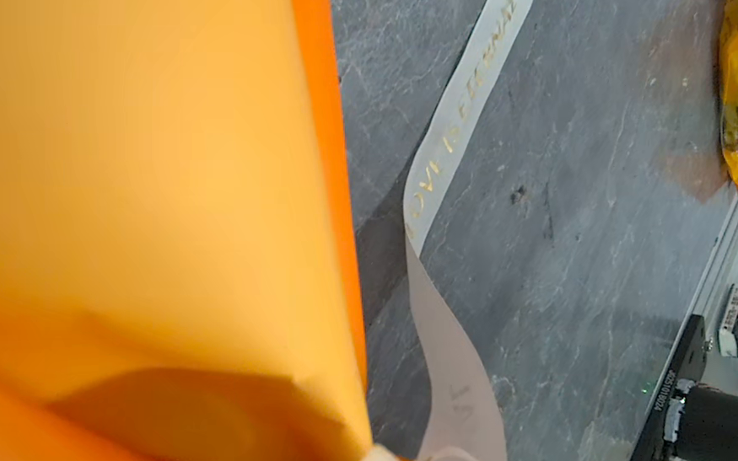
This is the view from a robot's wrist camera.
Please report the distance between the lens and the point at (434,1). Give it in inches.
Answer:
8.6 in, roughly.
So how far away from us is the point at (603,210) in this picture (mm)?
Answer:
Estimated at 361 mm.
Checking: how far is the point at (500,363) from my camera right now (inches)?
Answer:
I'd estimate 11.0 in.
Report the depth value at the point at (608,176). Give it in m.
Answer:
Somewhere near 0.361 m.
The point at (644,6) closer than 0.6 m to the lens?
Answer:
Yes.
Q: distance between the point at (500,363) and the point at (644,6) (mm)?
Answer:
Around 244 mm, point to point.
